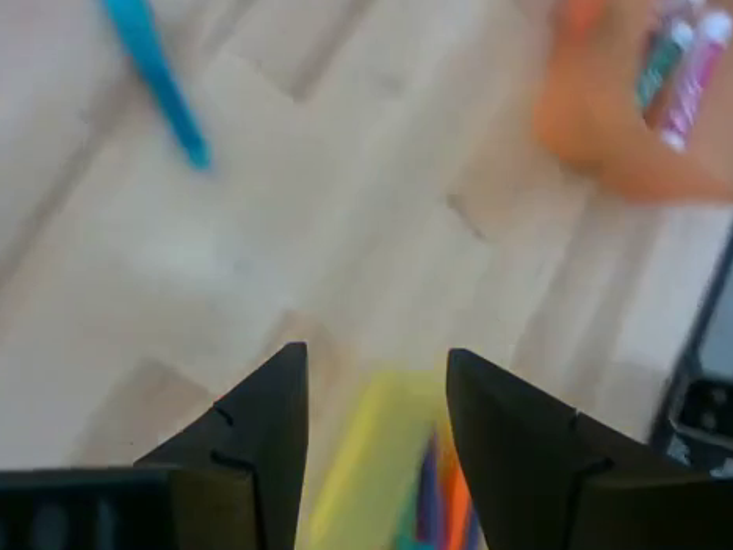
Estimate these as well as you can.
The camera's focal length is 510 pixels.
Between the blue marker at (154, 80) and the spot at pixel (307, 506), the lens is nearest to the blue marker at (154, 80).
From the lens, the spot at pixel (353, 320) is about 24.6 cm away.
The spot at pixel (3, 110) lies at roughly 17.5 cm from the camera.
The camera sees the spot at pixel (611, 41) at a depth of 26.4 cm.
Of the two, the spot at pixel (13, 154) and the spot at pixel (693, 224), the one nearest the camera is the spot at pixel (13, 154).
